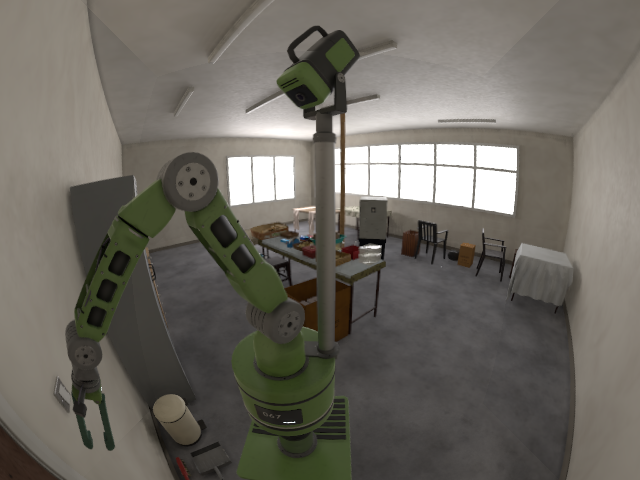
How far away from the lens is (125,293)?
112.6 centimetres

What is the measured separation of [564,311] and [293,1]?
481.9cm

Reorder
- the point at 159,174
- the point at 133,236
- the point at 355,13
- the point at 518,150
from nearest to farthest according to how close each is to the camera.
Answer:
the point at 133,236, the point at 159,174, the point at 355,13, the point at 518,150

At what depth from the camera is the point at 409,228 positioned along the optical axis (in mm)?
6029

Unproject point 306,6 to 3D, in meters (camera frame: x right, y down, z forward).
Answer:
(-0.088, -1.530, 1.050)

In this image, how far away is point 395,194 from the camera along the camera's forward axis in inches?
241.51

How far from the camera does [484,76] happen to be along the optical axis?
173.2cm

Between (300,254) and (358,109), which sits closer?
(300,254)

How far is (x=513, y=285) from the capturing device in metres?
2.707

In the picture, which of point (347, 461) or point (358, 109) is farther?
point (358, 109)

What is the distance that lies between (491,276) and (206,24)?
5.284m

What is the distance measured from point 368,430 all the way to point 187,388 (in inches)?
56.83

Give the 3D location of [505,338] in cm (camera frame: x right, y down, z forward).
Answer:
(218.3, 115.9, 208.1)

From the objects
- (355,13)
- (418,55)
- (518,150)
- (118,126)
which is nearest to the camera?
(355,13)

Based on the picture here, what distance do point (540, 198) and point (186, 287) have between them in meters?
6.936

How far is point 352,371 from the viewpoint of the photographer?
1987 millimetres

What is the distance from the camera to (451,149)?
4.709 meters

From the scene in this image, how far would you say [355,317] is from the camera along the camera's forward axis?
9.409 ft

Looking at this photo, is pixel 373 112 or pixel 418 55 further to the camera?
pixel 373 112

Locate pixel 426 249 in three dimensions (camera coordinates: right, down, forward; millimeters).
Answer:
(2382, 212, 5035)

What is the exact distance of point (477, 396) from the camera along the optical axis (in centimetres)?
145.5

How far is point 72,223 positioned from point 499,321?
4.213 metres

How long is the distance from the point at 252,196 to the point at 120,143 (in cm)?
418.4
